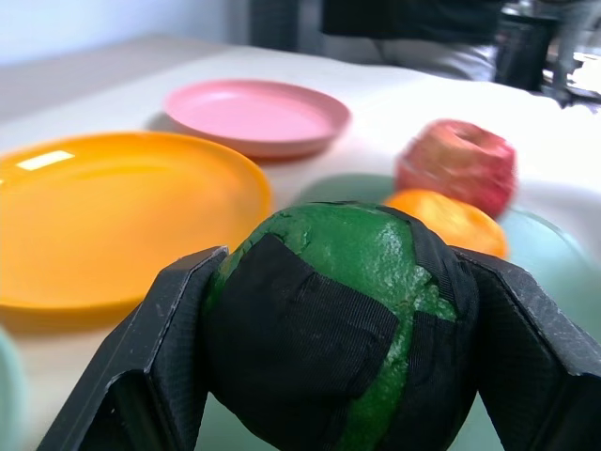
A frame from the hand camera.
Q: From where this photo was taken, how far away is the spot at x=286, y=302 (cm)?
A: It's 6.4 cm away.
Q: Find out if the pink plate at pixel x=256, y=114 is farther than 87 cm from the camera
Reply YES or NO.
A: NO
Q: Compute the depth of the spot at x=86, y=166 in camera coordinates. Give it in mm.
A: Depth: 294 mm.
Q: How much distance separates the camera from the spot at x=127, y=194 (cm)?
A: About 27.4 cm from the camera.
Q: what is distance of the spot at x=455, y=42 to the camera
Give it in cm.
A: That's 83.6 cm.
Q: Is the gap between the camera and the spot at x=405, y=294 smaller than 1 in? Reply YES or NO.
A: NO
